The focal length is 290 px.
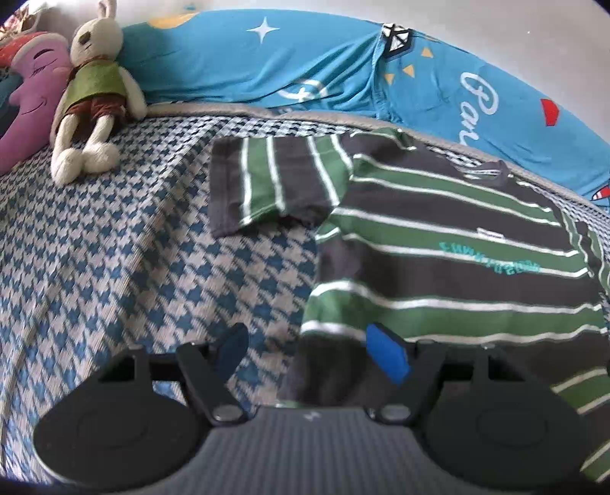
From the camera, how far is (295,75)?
1.153 ft

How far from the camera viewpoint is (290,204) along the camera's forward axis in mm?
240

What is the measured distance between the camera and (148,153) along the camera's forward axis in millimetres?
283

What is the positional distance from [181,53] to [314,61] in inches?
8.53

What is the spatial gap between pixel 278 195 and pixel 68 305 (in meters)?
0.201

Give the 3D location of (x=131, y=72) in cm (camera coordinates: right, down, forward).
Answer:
(-30.9, -32.7, 33.2)

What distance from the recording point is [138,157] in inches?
10.93

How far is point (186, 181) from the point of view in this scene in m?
0.249

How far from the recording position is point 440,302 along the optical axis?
0.192 m

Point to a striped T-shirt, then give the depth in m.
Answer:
[439, 244], 0.233 m

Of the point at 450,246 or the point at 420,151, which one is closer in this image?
the point at 450,246

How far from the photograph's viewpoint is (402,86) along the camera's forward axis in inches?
13.78

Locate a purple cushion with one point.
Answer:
(27, 95)

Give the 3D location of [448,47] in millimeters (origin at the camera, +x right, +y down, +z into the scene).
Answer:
(218, -342, 314)

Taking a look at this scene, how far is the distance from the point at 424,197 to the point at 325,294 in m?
0.161

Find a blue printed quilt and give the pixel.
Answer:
(305, 65)

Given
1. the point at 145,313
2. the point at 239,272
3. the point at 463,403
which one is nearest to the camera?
the point at 463,403

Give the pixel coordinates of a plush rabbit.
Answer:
(92, 95)

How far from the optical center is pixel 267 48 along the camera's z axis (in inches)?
13.01

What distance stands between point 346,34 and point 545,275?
0.412 m

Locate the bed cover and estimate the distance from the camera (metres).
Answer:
(134, 267), 0.177 metres

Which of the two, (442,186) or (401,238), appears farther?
(442,186)
